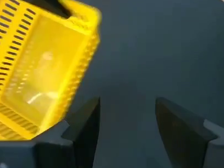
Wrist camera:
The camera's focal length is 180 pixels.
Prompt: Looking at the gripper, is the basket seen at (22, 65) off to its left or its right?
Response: Left

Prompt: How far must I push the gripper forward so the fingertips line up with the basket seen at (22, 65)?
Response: 11.7 cm

